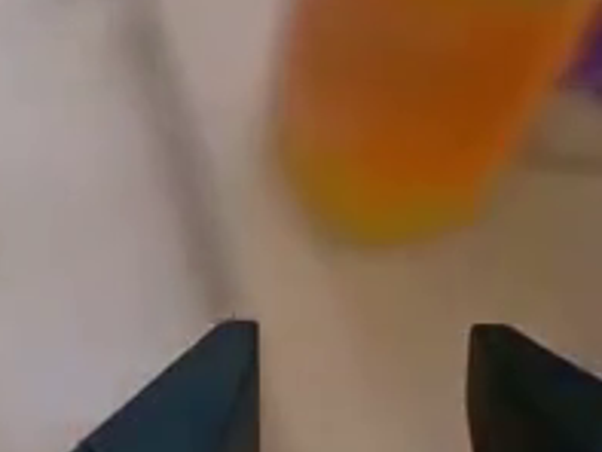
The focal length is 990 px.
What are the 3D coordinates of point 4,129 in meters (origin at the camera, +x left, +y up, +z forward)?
(0.070, 0.023, 0.233)

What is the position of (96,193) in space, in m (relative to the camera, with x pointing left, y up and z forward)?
(0.047, 0.008, 0.229)

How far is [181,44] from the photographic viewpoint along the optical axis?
0.198 meters

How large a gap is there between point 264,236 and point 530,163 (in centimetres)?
5.5

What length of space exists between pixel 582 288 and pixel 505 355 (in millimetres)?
93

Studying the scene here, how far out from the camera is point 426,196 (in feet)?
0.545

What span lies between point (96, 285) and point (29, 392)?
0.090ft

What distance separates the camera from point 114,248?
22.3 cm

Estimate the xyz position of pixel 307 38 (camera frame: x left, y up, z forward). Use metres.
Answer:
(-0.001, 0.028, 0.147)

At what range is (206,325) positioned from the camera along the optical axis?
21.8 cm

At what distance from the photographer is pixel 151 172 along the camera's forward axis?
0.767 ft

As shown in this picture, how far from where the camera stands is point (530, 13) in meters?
0.127

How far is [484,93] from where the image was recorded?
0.142m

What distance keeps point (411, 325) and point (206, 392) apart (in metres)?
0.093

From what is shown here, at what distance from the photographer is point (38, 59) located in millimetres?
244

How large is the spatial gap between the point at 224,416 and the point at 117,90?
0.173 meters

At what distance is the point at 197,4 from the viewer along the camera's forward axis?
7.98 inches
